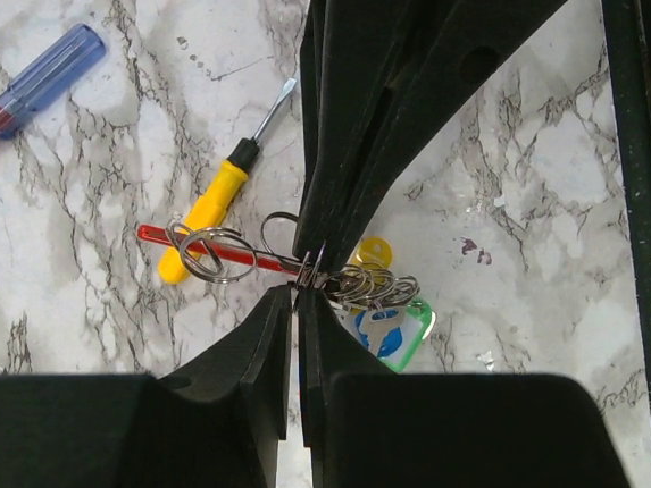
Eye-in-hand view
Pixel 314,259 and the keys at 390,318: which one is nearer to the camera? Pixel 314,259, it seems.
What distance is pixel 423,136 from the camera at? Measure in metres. I'd estimate 0.112m.
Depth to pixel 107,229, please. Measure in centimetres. It's about 28.7cm away.
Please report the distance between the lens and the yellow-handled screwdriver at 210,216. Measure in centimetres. Maybe 26.8cm.
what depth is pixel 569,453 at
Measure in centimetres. About 3.1cm.
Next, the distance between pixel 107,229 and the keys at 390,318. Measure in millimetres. About 190mm.
